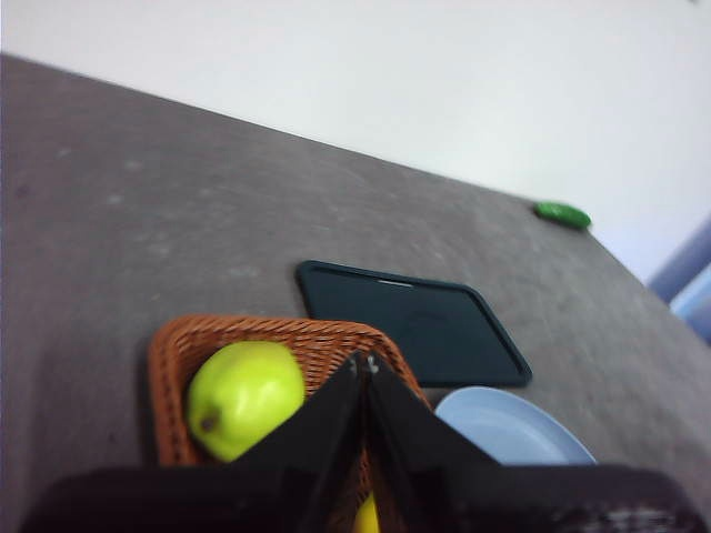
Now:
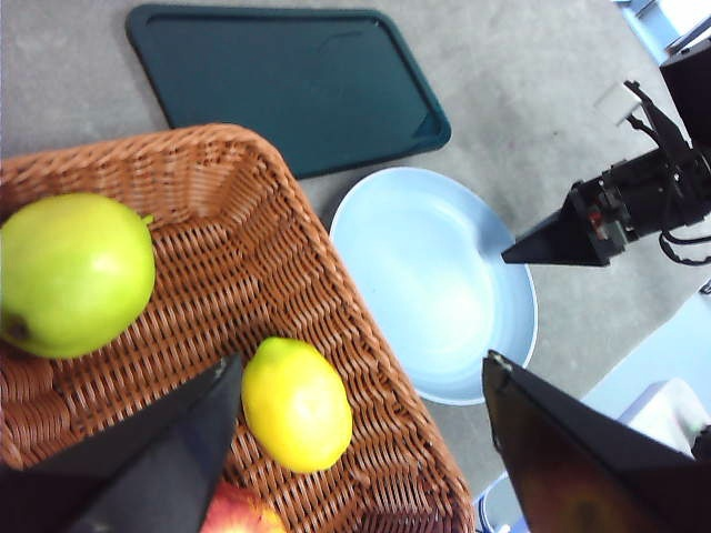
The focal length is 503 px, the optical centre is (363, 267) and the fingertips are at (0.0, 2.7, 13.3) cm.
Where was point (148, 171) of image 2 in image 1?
[304, 345]
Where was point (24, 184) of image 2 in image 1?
[229, 334]
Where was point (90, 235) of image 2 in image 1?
[270, 364]
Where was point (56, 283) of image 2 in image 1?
[245, 389]
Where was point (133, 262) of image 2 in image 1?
[292, 389]
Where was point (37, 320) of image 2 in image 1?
[227, 414]
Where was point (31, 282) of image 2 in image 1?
[229, 386]
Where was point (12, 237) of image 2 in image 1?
[222, 357]
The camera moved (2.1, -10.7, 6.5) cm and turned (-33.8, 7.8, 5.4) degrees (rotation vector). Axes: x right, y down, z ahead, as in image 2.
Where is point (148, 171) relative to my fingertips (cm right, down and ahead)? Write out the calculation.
In image 1: (304, 345)
Lens distortion: small
Corrected for the turn = (304, 345) rotated by (33.8, -7.8, -5.4) degrees = (216, 40)
Parallax in y = 40 - 171 = -131 px
Pixels from centre = 40 - 267 = -227 px
Depth = (focal length * move down - pixels from centre * move ahead) / parallax = (503 * (-10.7) - (-227) * 6.5) / (-131) = (-5382.1 - (-1475.5)) / (-131) = -3906.6 / (-131) = 29.8 cm
Right of the camera = (x - centre x) * depth / focal length = (148 - 363) * 29.8 / 503 = -12.7 cm
Down from the camera = (y - centre y) * depth / focal length = (171 - 267) * 29.8 / 503 = -5.7 cm
Offset = (right, down, depth) - fingertips = (-12.7, -5.7, 29.8) - (0.0, 2.7, 13.3) = (-12.7, -8.4, 16.5) cm
Between the fingers? no
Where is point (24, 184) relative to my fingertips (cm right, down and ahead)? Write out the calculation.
In image 1: (229, 334)
Lens distortion: small
Corrected for the turn = (229, 334) rotated by (33.8, -7.8, -5.4) degrees = (125, 34)
Parallax in y = 34 - 184 = -150 px
Pixels from centre = 34 - 267 = -233 px
Depth = (focal length * move down - pixels from centre * move ahead) / parallax = (503 * (-10.7) - (-233) * 6.5) / (-150) = (-5382.1 - (-1514.5)) / (-150) = -3867.6 / (-150) = 25.8 cm
Right of the camera = (x - centre x) * depth / focal length = (24 - 363) * 25.8 / 503 = -17.4 cm
Down from the camera = (y - centre y) * depth / focal length = (184 - 267) * 25.8 / 503 = -4.3 cm
Offset = (right, down, depth) - fingertips = (-17.4, -4.3, 25.8) - (0.0, 2.7, 13.3) = (-17.4, -7.0, 12.5) cm
Between the fingers? no
